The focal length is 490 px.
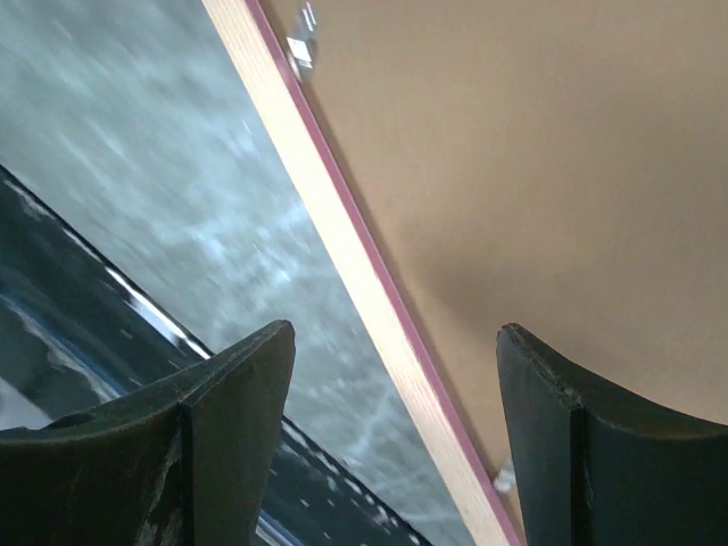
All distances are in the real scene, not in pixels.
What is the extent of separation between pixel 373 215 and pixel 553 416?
0.12 m

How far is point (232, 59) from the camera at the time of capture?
0.667ft

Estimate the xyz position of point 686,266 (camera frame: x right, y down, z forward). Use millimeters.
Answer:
(113, -2, 161)

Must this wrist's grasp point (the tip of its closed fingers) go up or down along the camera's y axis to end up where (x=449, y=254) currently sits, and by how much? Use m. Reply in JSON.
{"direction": "up", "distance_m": 0.025}

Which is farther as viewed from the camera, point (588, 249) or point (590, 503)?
point (588, 249)

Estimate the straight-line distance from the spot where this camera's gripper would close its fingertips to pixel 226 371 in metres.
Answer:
0.06

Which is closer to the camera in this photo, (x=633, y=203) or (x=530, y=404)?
(x=530, y=404)

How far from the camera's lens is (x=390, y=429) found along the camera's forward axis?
23.9cm

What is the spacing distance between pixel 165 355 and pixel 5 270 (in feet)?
0.33

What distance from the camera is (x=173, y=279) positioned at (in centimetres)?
25.2

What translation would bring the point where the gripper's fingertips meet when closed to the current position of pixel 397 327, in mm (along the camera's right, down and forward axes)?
(4, 4, 50)

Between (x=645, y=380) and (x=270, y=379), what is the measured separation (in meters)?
0.14

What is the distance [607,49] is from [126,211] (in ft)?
0.71

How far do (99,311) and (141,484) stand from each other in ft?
0.75

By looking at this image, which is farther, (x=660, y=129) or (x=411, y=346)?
(x=411, y=346)

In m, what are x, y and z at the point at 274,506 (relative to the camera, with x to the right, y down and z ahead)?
(-0.049, 0.129, 0.278)

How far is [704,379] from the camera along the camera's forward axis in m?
0.17

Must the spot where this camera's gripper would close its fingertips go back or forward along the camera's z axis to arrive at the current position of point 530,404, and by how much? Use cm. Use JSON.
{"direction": "back", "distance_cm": 4.6}

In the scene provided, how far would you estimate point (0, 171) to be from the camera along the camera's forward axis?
0.868ft

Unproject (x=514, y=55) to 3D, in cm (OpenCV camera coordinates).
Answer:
(5.0, -7.2, 15.8)

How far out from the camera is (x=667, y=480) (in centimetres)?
4.7

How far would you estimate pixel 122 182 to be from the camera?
0.795 feet

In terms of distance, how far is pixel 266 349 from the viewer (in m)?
0.12

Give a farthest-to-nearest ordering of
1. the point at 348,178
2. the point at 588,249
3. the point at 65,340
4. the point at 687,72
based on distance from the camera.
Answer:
the point at 65,340 > the point at 348,178 > the point at 588,249 > the point at 687,72

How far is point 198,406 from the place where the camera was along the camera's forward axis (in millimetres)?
88

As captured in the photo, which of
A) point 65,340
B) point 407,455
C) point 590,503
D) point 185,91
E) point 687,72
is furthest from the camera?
point 65,340

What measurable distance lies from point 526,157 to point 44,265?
0.818ft
